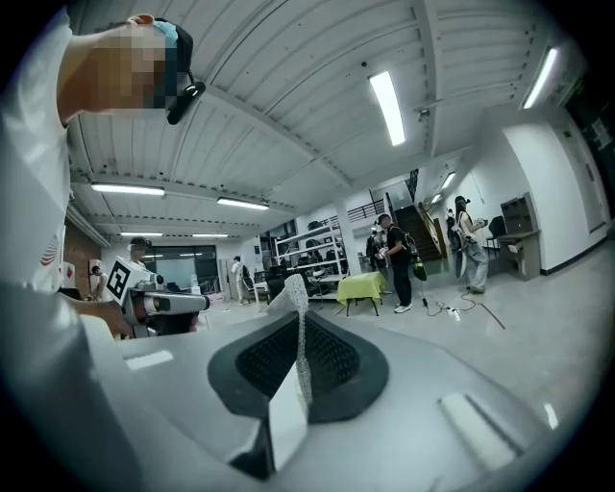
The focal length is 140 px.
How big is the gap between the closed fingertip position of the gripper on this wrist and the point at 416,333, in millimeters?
2093

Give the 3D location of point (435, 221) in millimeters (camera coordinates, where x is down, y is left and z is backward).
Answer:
(-639, -4210, -3681)

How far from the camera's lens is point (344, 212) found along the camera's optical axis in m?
3.77

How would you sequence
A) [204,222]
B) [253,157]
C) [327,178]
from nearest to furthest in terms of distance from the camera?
1. [253,157]
2. [327,178]
3. [204,222]

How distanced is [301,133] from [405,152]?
7.681 feet

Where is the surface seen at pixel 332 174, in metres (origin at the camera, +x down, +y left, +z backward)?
(-1.399, -0.583, -2.837)

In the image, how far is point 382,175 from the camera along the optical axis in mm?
3095

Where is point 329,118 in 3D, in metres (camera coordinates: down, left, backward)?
(-1.728, -0.354, -1.668)

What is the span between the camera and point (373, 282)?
2134 mm

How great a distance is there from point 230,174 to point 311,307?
3408 mm

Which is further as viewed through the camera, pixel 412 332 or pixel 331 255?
pixel 331 255

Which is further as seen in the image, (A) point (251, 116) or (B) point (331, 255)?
(B) point (331, 255)

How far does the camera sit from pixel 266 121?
1.44m

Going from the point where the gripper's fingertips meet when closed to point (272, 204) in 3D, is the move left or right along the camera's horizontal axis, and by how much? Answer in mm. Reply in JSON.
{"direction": "left", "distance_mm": 904}

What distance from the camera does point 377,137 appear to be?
2.09 metres

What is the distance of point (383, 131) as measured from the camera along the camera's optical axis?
6.305 feet

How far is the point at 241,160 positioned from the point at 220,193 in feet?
3.52

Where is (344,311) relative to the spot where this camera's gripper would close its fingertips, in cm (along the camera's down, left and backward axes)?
(134.3, -80.9, -254.8)

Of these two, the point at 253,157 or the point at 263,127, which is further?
the point at 253,157

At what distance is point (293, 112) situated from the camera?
4.954 feet

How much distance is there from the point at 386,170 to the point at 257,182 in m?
3.03

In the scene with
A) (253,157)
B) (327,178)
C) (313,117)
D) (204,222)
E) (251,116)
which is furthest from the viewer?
(204,222)

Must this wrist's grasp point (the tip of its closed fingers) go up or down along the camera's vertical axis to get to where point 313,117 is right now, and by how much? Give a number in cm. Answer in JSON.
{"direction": "up", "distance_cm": 174.5}

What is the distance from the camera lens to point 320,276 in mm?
3667

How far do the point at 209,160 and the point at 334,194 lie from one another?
309.6 cm

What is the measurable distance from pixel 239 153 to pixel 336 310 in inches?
134.57

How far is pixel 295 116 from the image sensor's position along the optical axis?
157.7 cm
